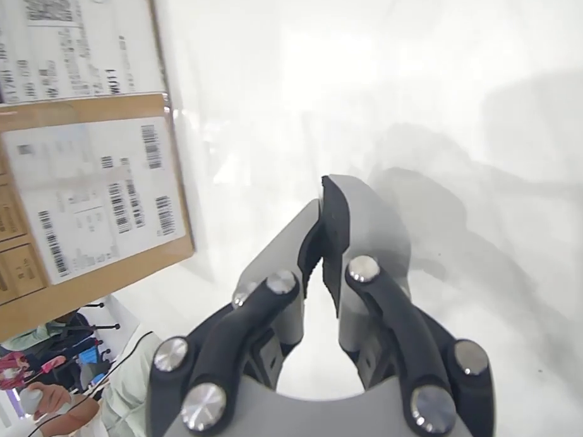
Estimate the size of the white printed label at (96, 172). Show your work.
True span ≈ 9.7 cm
Edges: (82, 124), (122, 258)
Span in pixels = √((122 − 82)² + (258 − 124)²) = 140 px
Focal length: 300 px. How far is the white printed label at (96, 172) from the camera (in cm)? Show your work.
Depth = focal length × true span / span in pixels = 300 × 9.7 / 140 = 20.8 cm
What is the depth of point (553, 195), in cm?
9.5
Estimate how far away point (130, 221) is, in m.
0.22
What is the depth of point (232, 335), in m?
0.07
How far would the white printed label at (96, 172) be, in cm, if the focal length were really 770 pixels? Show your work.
Depth = focal length × true span / span in pixels = 770 × 9.7 / 140 = 53.3 cm
